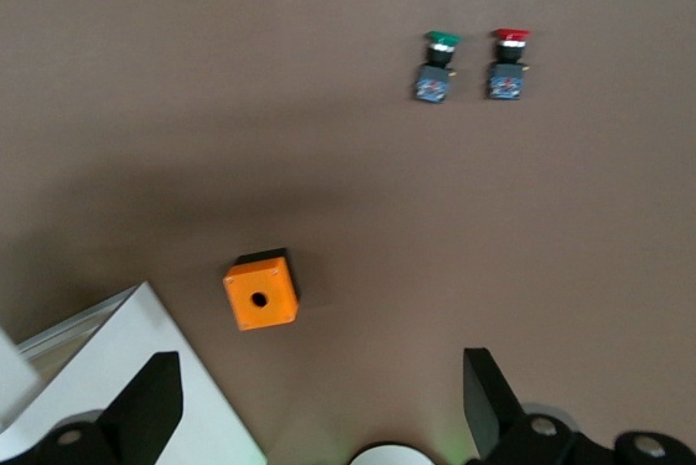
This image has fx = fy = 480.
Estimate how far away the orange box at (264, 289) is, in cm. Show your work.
Actual span ≈ 8.4 cm
Edges: (228, 298), (293, 283)
Span in pixels = √((293 − 228)² + (298 − 283)²) = 67 px
Depth = focal length × actual span ÷ span in pixels = 480 × 8.4 ÷ 67 = 60.2 cm
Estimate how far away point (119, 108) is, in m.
0.61
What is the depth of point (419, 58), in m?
0.58
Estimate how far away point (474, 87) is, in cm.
58.2
